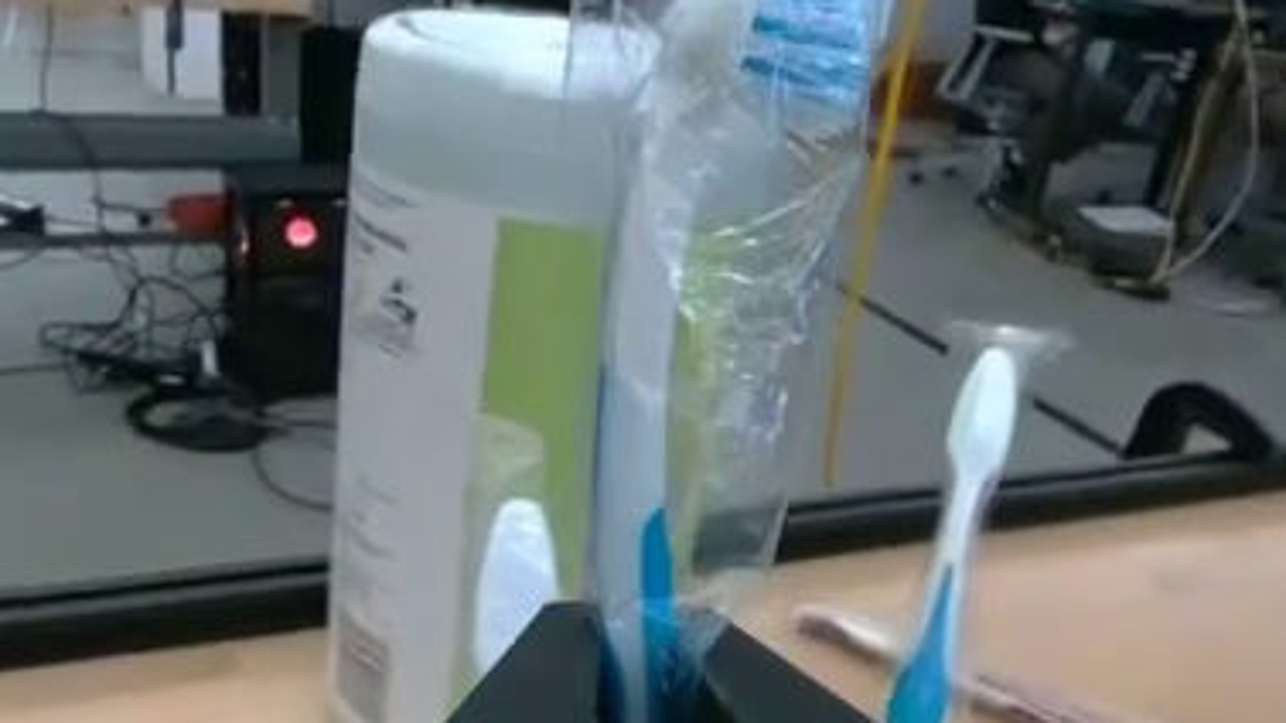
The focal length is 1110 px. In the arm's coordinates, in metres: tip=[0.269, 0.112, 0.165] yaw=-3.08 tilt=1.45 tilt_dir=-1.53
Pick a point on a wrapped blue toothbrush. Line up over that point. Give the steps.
Wrapped blue toothbrush: at (738, 237)
Spot straight below the gripper: (625, 643)
Offset right in the picture ≈ 0.002 m
Offset up in the picture ≈ 0.006 m
Picture right, in the arm's axes = (cos(yaw), sin(yaw)) = (cos(-3.08), sin(-3.08)) = (-0.998, -0.062)
Picture up, in the arm's axes = (-sin(yaw), cos(yaw)) = (0.062, -0.998)
Move = offset right × picture right + offset up × picture up = 0.002 × (-0.998, -0.062) + 0.006 × (0.062, -0.998) = (-0.002, -0.006) m
Goal = tip + move = (0.269, 0.112) + (-0.002, -0.006) = (0.267, 0.106) m
Length of the move = √((-0.002)² + (-0.006)²) = 0.006 m
Lined up already (within 0.02 m)? 0.006 < 0.02, so yes
